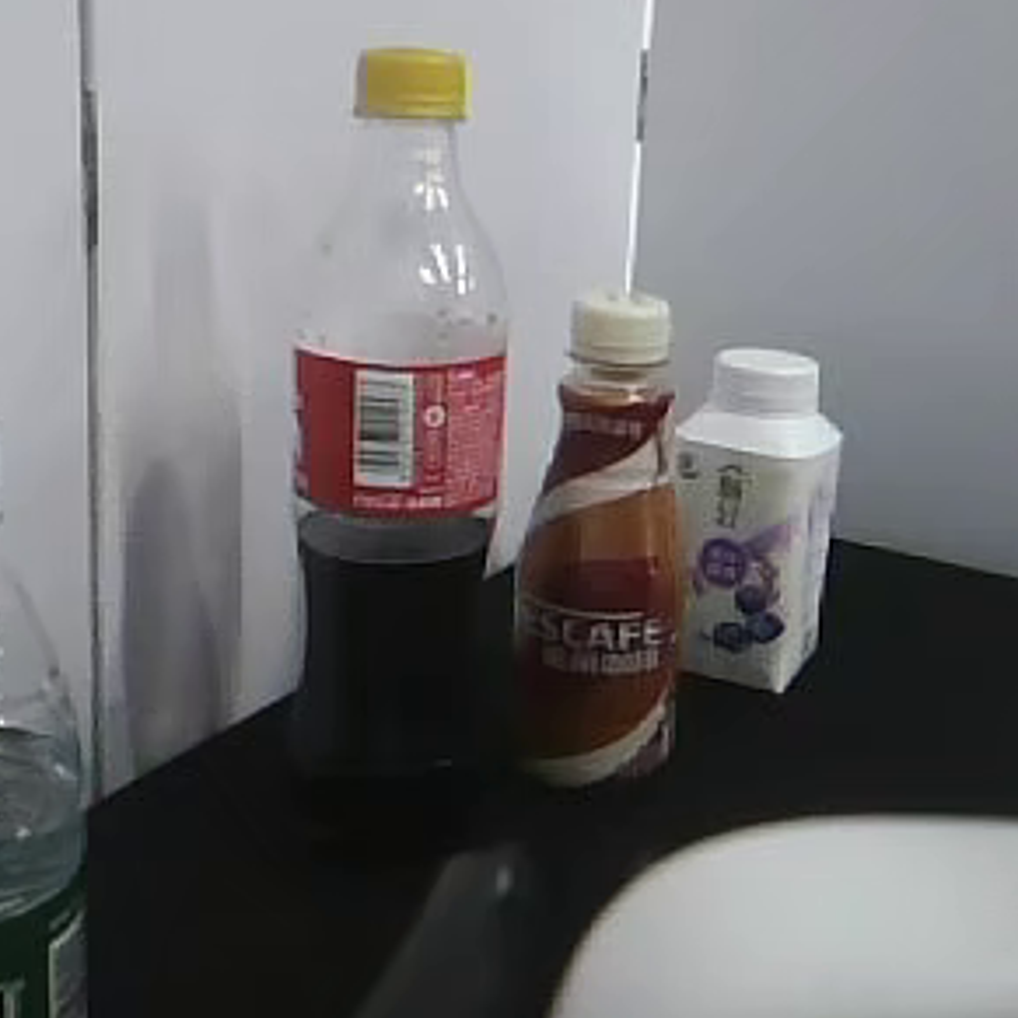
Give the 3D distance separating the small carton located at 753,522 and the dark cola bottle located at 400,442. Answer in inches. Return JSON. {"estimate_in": 8.4}
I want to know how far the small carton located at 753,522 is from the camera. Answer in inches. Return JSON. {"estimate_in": 26.0}
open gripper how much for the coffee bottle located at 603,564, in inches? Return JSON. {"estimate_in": 2.0}
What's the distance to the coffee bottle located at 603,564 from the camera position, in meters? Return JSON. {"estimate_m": 0.562}
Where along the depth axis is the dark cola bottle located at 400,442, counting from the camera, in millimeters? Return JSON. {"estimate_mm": 486}
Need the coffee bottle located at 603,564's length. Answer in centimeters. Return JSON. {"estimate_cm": 16.2}
